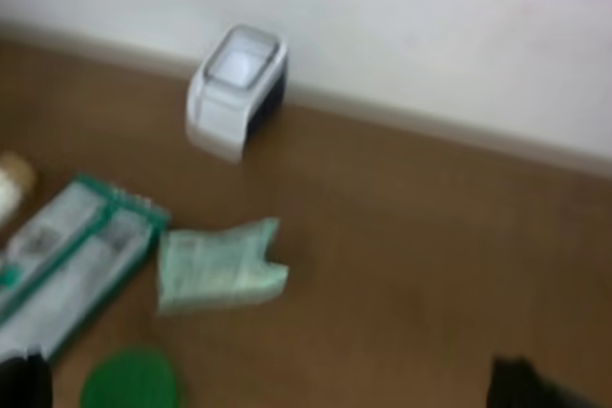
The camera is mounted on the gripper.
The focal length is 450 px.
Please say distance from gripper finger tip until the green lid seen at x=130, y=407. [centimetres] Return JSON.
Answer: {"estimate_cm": 23.6}
